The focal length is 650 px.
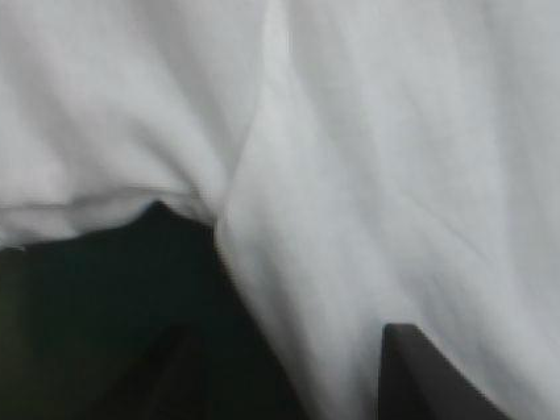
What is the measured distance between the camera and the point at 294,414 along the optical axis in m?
0.129

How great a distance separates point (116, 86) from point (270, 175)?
0.032m

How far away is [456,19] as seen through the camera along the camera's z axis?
119 millimetres

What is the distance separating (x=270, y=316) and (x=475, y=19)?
0.067 metres

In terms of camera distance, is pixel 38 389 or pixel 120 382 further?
pixel 38 389

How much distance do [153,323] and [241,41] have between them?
0.182 ft

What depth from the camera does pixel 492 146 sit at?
0.122 meters

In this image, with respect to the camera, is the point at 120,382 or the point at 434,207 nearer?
the point at 120,382

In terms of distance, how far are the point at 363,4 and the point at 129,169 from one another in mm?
52

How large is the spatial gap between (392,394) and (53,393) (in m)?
0.064

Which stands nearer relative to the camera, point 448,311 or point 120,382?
point 120,382

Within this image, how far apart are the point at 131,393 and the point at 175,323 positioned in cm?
3.4

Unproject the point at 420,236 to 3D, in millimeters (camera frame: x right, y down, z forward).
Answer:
(27, 5, 123)

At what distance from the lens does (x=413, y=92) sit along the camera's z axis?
0.121 meters

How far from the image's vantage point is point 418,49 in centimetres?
12.0

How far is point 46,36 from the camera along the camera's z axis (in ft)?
0.381

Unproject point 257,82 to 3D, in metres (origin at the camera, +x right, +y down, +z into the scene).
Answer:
(-0.004, -0.024, 0.120)

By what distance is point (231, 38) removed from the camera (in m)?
0.119

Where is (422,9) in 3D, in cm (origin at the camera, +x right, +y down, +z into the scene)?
(2.6, -3.7, 11.9)

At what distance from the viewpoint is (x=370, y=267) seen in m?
0.124

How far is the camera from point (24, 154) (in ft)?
0.387
